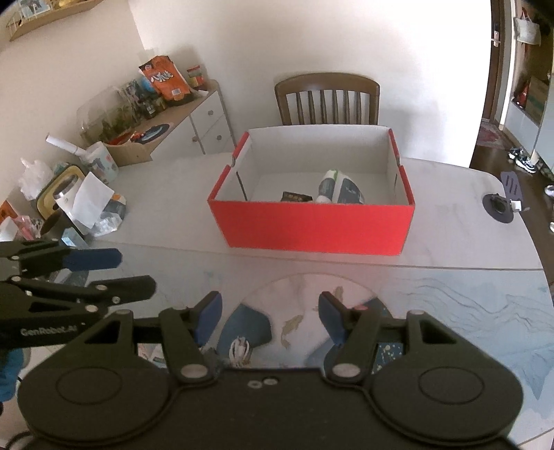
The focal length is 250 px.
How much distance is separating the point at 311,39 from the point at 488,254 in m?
1.008

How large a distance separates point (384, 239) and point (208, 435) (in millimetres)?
346

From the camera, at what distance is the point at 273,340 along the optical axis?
319 mm

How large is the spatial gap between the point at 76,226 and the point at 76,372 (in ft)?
2.074

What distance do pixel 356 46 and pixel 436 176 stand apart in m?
0.739

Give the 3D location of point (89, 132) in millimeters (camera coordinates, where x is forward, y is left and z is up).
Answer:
(705, 656, 378)

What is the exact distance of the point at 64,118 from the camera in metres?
0.629

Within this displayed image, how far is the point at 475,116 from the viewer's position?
83.5 cm

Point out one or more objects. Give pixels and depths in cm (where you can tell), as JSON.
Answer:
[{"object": "side cabinet", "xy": [194, 117], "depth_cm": 93.3}, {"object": "cable", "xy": [241, 350]}]

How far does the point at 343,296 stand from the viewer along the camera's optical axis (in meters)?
0.341

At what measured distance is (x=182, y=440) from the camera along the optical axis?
34 millimetres

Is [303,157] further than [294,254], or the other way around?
[303,157]

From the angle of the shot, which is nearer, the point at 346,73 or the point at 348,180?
the point at 348,180

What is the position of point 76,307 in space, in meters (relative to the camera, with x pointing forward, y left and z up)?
(0.110, 0.109, -0.040)

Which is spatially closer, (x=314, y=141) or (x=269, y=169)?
(x=314, y=141)

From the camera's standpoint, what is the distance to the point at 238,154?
43.6 centimetres

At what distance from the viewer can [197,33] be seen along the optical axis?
870 mm

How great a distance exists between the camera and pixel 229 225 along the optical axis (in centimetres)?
38.4
